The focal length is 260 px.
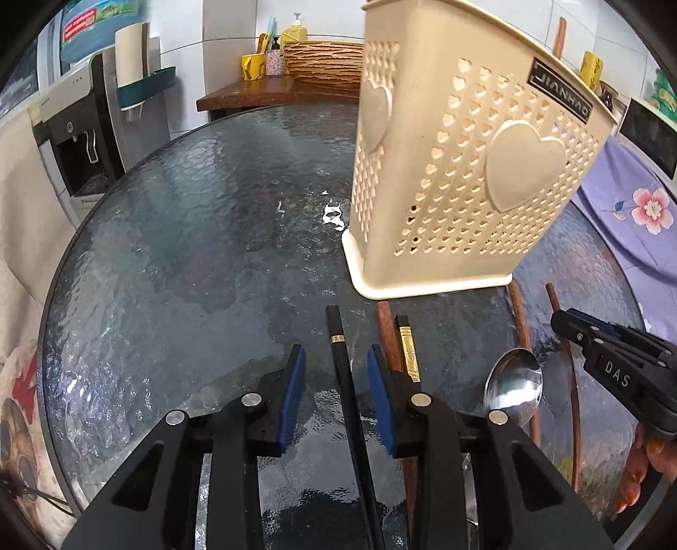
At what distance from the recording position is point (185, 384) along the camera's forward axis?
11.5 centimetres

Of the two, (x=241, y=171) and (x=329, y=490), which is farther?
(x=241, y=171)

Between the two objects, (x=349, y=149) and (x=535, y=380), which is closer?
(x=535, y=380)

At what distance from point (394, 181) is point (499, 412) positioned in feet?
0.303

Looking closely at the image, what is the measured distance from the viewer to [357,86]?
532 mm

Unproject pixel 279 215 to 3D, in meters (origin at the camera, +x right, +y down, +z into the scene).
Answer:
(-0.047, -0.055, 0.200)

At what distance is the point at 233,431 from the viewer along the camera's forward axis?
61 millimetres

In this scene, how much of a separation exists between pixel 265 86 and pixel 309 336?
770mm

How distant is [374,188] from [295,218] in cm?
10.1

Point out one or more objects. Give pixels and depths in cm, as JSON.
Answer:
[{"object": "holder", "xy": [461, 169], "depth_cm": 8.9}, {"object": "black chopstick", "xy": [345, 381], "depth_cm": 12.5}]

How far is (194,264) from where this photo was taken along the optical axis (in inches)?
6.45

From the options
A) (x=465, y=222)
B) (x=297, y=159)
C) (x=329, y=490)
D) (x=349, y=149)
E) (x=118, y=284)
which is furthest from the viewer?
(x=349, y=149)

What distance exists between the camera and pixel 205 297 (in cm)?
14.9

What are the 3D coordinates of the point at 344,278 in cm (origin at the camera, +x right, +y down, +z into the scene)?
(0.4, -0.4, 16.8)

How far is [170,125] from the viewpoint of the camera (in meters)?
0.604

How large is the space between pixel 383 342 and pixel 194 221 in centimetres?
17.7

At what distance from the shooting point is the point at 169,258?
0.165 metres

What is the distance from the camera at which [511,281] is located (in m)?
0.178
